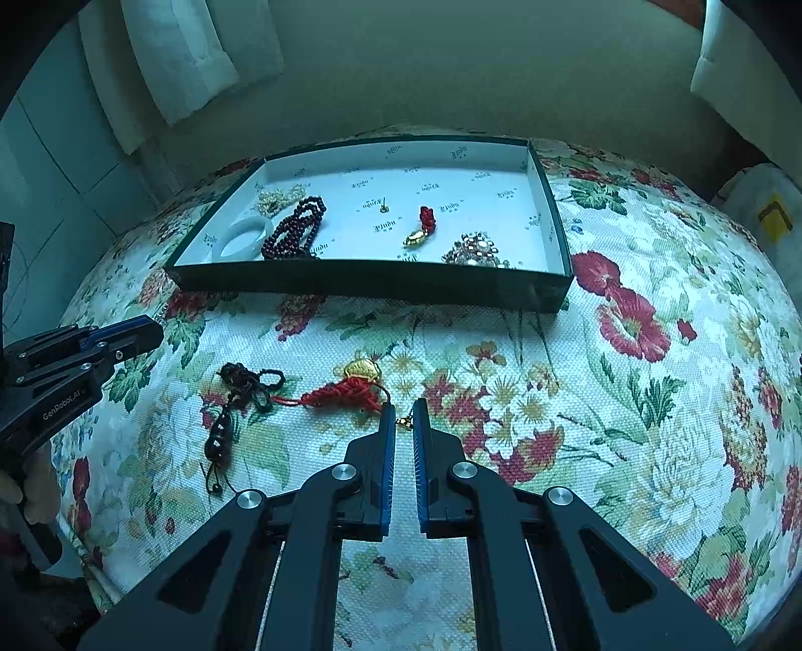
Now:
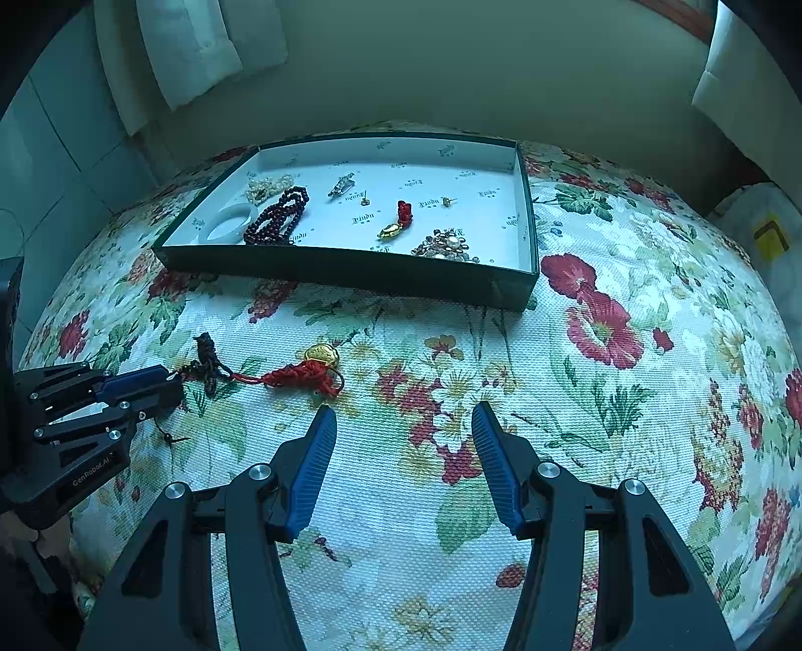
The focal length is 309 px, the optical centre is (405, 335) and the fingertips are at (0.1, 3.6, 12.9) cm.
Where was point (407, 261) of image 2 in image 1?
[440, 269]
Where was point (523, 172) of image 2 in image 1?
[539, 170]
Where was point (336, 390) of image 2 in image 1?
[381, 406]
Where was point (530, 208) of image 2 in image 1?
[554, 207]
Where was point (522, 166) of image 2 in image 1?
[538, 164]
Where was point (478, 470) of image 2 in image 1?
[531, 474]
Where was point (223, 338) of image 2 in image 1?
[252, 359]
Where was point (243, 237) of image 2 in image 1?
[260, 251]
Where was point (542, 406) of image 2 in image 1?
[585, 405]
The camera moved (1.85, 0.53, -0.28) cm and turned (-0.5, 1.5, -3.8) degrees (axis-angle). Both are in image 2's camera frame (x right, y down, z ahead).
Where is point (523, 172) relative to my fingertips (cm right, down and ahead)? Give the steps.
Same point in image 1: (539, 170)
Lens distortion: too large to triangulate
Depth by eye ~ 23.5 cm
Right of the camera ~ 10.7 cm
Down from the camera ~ -14.8 cm
Offset = (right, down, depth) - fingertips = (10.7, -14.8, 23.5) - (0.1, 3.6, 12.9) = (10.6, -18.4, 10.6) cm
Between the fingers? no
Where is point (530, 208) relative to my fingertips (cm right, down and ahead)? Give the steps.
Same point in image 1: (554, 207)
Lens distortion: too large to triangulate
Depth by eye ~ 19.7 cm
Right of the camera ~ 9.1 cm
Down from the camera ~ -9.3 cm
Offset = (right, down, depth) - fingertips = (9.1, -9.3, 19.7) - (0.1, 3.6, 12.9) = (9.0, -12.9, 6.8) cm
Between the fingers? no
